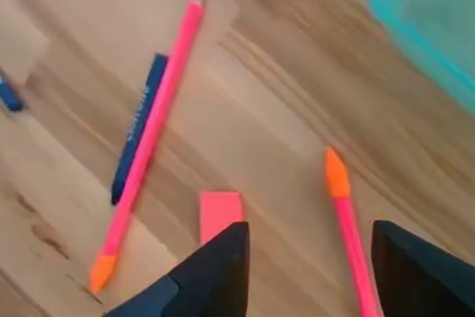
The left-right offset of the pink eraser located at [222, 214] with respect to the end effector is 1.5 inches left.
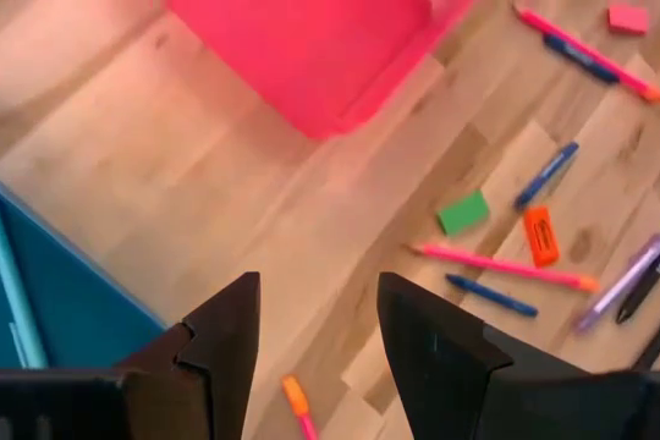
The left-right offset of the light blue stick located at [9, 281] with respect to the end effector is 7.0 inches left.
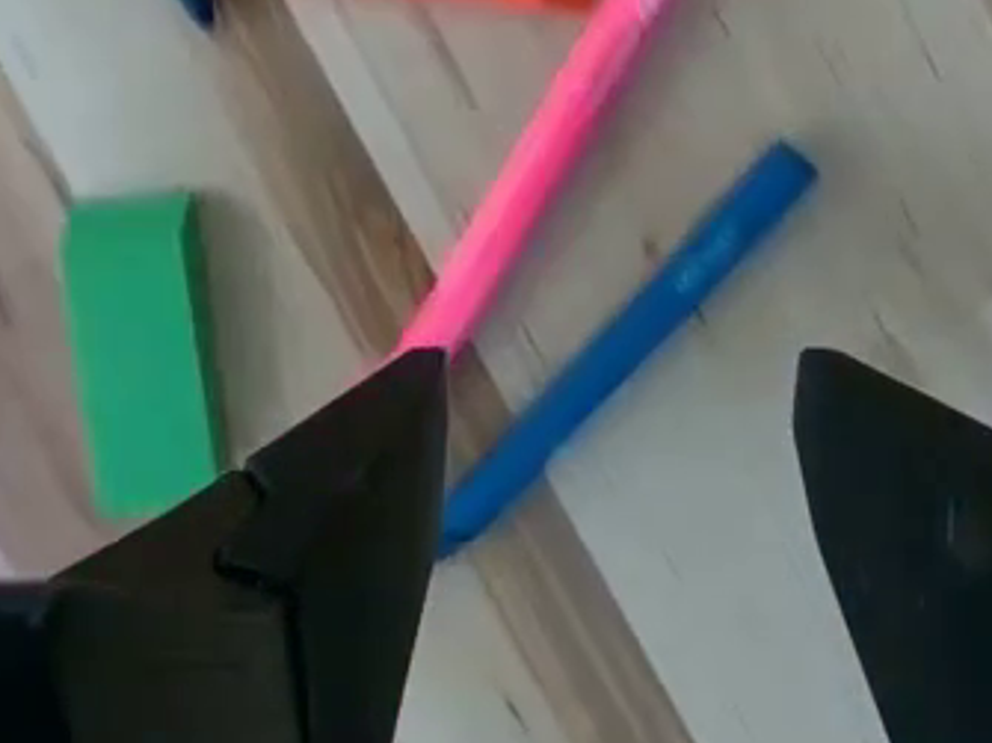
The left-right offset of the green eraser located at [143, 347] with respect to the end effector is 2.8 inches left.
